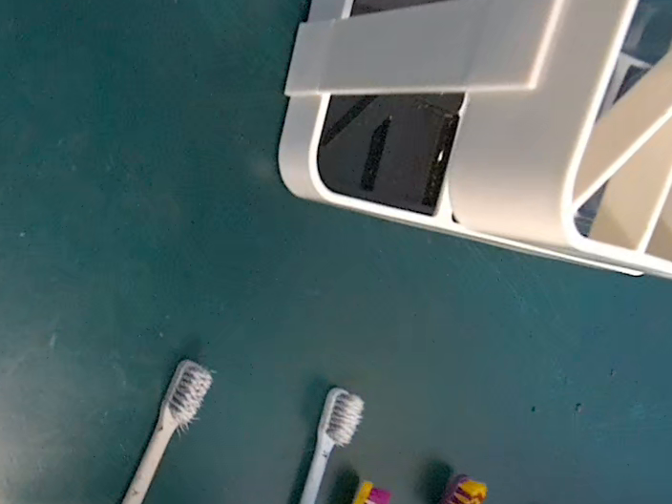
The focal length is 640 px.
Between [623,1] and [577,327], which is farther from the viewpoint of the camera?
[577,327]

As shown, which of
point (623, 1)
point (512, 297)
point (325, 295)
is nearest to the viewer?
point (623, 1)

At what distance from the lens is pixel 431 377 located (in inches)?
12.85

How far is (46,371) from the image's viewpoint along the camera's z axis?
203 mm

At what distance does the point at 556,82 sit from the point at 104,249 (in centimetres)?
13.4

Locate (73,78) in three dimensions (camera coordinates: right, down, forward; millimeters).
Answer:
(-81, -49, 195)

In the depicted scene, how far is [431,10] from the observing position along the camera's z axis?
0.629 ft

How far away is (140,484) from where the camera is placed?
23.0cm

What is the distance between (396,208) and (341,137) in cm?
3.6

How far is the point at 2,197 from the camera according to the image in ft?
0.609

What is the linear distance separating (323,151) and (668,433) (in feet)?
1.181

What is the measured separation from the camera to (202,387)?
233mm

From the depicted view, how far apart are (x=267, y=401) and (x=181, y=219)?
85 millimetres

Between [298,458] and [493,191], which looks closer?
[493,191]

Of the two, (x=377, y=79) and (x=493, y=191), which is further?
(x=377, y=79)

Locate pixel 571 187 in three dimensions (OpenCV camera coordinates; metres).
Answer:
(0.048, -0.011, 0.162)

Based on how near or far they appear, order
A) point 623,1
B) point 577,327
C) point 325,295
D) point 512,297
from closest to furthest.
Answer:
1. point 623,1
2. point 325,295
3. point 512,297
4. point 577,327

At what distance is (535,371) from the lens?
0.374m

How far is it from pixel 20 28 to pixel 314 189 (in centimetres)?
10.6

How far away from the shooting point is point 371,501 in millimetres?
300

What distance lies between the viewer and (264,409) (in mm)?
267

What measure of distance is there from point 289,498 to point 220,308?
0.325 feet

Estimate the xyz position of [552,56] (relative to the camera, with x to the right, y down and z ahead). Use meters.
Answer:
(0.043, -0.037, 0.167)
